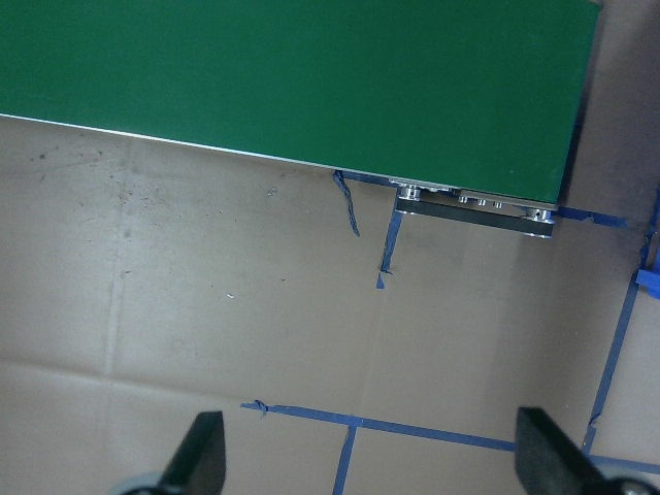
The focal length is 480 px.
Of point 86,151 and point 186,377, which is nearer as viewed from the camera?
point 86,151

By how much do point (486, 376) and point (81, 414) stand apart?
404mm

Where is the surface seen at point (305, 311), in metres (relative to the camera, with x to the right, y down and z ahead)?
(-0.025, 0.062, 0.463)

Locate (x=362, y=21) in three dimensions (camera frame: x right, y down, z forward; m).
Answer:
(0.023, -0.169, 0.358)

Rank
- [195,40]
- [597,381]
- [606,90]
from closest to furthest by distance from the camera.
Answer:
1. [195,40]
2. [606,90]
3. [597,381]

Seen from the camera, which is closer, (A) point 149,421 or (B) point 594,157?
(B) point 594,157

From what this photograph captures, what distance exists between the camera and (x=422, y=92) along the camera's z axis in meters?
0.365

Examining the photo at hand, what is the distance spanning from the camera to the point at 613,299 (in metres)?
0.462

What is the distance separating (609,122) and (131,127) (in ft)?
1.356

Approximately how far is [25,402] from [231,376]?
0.209 m

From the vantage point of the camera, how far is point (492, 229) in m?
0.451

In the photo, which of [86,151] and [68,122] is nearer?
[68,122]

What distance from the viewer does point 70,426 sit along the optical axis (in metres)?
0.480

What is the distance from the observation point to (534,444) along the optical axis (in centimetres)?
13.1

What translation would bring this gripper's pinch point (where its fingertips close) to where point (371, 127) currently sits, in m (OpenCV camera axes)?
(0.019, -0.150, 0.208)

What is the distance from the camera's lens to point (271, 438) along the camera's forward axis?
48.2 centimetres

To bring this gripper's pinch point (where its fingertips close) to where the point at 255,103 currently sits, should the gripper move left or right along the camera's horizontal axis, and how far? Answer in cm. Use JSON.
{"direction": "left", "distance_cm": 7.0}

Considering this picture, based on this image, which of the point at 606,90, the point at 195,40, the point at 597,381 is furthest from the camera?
the point at 597,381

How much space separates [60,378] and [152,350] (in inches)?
3.84

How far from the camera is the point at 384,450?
48.4cm

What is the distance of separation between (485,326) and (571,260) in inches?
4.04

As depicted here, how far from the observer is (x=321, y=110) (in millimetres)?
367

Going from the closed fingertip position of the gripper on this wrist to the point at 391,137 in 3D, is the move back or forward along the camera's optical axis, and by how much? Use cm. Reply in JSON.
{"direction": "forward", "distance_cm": 20.9}

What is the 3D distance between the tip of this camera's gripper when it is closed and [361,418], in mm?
339

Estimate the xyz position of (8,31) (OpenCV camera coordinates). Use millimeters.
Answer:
(-245, -164, 360)

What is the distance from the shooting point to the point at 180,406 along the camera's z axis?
477mm

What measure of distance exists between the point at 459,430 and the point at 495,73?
0.337 m
